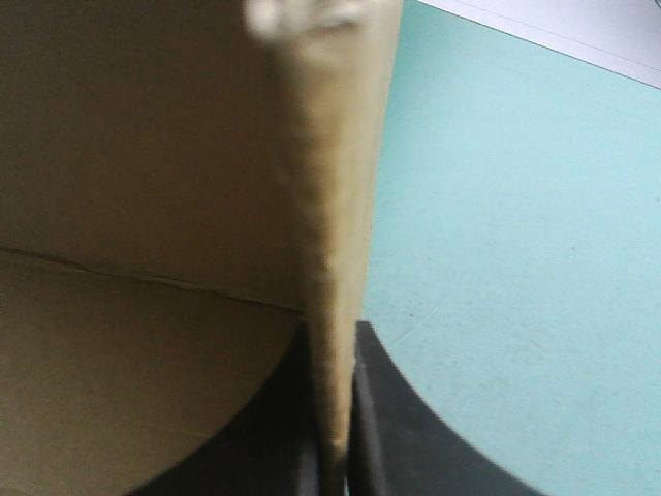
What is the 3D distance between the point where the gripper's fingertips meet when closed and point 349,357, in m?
0.024

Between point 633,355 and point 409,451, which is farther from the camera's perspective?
point 633,355

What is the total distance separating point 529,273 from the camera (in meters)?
0.303

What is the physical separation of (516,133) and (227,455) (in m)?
0.361

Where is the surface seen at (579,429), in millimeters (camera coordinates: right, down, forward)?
(121, 99, 249)

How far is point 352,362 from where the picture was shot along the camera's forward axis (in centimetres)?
9.8

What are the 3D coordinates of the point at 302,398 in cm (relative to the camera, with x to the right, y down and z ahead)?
(-0.4, 2.9, 8.4)

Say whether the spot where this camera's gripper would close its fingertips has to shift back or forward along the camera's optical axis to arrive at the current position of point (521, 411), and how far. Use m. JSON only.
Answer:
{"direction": "forward", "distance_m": 0.128}

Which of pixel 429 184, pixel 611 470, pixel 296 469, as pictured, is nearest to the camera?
pixel 296 469

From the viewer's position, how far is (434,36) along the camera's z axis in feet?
1.470

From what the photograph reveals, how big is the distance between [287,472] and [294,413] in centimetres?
1.6

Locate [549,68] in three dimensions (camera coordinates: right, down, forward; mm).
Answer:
(187, -132, 437)

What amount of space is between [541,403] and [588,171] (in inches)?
7.23

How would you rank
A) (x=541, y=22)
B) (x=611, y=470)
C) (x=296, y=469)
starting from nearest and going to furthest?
(x=296, y=469), (x=611, y=470), (x=541, y=22)

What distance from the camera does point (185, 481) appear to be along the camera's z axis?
0.061m

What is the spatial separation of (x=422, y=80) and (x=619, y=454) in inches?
11.20

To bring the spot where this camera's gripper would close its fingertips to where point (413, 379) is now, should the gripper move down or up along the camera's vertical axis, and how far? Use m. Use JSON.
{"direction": "down", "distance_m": 0.045}

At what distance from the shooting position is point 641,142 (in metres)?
0.390

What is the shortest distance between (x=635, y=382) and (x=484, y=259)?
98 mm

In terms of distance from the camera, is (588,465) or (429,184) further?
(429,184)

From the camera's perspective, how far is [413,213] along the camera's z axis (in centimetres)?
32.2

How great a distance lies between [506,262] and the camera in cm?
30.5

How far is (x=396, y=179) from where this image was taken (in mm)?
338

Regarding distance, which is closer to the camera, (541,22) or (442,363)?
(442,363)

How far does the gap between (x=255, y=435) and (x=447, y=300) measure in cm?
22.5

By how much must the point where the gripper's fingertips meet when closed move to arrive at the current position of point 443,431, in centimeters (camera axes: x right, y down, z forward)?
(1.6, -0.1, -4.6)

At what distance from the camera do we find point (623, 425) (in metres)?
0.252
